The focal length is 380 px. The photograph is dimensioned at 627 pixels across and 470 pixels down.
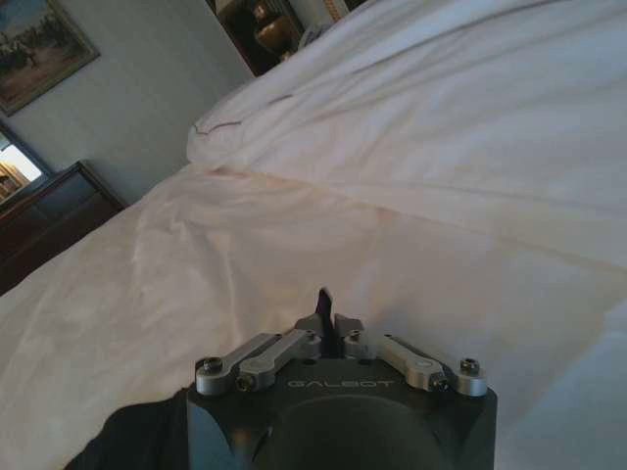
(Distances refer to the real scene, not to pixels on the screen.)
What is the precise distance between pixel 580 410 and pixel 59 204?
2.897m

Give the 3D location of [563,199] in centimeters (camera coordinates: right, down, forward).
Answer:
(13.4, -2.0, 20.0)

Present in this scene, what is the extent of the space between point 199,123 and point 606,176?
1.240 metres

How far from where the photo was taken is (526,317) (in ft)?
0.632

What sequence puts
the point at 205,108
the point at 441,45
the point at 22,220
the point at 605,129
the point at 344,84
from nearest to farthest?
the point at 605,129, the point at 441,45, the point at 344,84, the point at 22,220, the point at 205,108

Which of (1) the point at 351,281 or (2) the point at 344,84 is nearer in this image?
(1) the point at 351,281

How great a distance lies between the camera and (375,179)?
1.120 feet

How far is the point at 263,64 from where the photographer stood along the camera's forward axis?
10.000 feet

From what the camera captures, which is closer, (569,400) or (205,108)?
(569,400)

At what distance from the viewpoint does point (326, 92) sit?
1.577ft

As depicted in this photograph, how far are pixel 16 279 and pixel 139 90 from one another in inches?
61.89

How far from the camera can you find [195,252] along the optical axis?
0.516 metres

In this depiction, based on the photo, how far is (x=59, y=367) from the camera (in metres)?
0.494

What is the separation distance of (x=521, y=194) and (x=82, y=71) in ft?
10.673

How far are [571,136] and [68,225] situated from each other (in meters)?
2.873

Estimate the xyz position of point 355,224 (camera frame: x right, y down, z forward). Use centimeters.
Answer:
(4.7, -1.4, 39.2)

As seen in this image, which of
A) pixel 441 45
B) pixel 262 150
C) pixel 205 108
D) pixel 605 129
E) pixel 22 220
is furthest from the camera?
pixel 205 108

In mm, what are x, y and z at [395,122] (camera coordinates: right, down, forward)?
(73, -97, 323)

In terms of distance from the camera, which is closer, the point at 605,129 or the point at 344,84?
the point at 605,129

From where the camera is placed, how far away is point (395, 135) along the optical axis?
0.320 m

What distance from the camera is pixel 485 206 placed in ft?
0.795

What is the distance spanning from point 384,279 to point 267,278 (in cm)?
14.5

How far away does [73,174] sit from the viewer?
246.4cm
